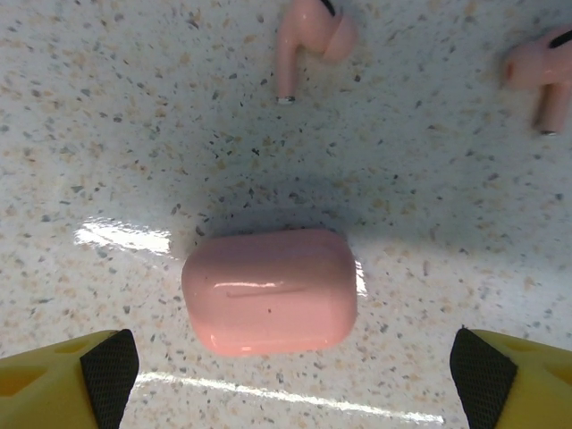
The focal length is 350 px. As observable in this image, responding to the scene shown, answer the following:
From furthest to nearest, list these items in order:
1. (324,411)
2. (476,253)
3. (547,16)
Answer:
(324,411) → (476,253) → (547,16)

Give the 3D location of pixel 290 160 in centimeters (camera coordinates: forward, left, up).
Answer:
(12.0, -0.1, 2.0)

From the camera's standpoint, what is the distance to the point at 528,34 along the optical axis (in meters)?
0.108

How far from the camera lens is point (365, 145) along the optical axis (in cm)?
11.8

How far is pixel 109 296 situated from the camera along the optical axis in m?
0.136

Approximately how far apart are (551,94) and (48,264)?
18.4 cm

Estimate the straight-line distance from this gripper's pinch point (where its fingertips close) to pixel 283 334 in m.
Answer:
0.028

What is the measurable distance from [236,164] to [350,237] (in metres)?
0.048

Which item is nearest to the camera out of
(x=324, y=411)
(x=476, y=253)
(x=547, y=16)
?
(x=547, y=16)

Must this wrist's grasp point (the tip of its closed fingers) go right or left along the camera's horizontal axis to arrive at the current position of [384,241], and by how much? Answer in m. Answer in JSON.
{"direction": "right", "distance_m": 0.034}

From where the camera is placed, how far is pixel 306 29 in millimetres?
97

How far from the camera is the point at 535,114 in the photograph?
11.5cm

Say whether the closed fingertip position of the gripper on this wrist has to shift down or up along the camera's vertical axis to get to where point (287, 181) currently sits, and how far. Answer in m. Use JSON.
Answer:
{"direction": "up", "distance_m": 0.047}

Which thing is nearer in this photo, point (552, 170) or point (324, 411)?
point (552, 170)

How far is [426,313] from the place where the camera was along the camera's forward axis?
0.451ft

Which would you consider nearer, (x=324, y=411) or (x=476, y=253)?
(x=476, y=253)

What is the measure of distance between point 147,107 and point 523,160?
0.129m

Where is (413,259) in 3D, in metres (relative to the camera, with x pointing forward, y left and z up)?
(0.131, -0.047, -0.016)

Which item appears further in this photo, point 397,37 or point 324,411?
point 324,411

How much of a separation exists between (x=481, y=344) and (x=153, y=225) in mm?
108

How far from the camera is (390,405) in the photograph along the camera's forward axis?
0.497 feet

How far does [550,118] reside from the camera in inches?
4.39

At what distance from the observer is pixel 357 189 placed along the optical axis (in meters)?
0.123

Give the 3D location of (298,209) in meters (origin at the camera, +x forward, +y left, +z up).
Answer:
(0.125, -0.004, 0.003)

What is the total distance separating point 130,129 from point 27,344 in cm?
10.2

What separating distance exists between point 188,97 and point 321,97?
0.142 feet

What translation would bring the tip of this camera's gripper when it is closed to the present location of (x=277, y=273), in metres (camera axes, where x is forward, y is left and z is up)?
(0.024, 0.005, 0.016)
